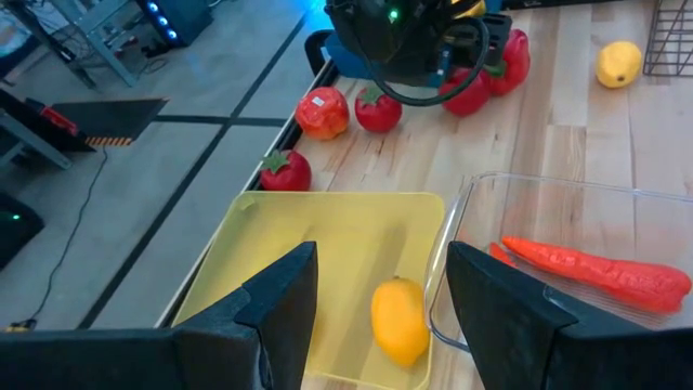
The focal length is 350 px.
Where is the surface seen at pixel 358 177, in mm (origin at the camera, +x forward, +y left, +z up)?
(488, -12, 30)

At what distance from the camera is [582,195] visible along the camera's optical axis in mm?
381

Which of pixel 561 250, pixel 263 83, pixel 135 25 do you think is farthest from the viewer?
pixel 135 25

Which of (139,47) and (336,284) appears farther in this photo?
(139,47)

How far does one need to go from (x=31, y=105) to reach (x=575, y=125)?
9.946ft

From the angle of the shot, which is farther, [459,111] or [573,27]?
[573,27]

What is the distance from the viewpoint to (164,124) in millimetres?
2412

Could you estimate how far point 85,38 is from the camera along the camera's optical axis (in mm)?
2646

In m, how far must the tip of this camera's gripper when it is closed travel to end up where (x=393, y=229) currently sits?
0.31

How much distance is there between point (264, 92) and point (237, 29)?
1158mm

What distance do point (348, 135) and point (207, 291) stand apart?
0.977 feet

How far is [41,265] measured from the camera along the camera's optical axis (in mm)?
1886

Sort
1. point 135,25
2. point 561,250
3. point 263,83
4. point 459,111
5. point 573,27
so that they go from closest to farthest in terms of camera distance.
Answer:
point 561,250 < point 459,111 < point 573,27 < point 263,83 < point 135,25

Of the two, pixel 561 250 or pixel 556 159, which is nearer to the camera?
pixel 561 250

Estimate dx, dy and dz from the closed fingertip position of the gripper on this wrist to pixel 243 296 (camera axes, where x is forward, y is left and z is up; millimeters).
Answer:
(-39, 32, -1)

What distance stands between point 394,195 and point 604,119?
0.29 m

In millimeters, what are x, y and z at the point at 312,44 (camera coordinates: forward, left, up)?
(698, 75, 306)

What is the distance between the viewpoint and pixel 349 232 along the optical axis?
43.6cm

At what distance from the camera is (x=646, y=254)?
32.8 centimetres

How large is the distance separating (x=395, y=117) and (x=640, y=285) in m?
0.33

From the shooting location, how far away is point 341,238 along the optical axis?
435 mm

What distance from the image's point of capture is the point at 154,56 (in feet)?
10.43

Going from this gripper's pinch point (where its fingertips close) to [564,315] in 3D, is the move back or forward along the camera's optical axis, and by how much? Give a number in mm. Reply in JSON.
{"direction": "back", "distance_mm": 48}

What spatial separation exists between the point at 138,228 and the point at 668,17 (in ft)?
6.97

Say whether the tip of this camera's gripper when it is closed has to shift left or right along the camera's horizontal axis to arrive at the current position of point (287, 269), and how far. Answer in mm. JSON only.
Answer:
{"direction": "left", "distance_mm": 25}

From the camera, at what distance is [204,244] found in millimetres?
1649

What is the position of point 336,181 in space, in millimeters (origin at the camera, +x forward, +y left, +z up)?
(495, 19, 24)
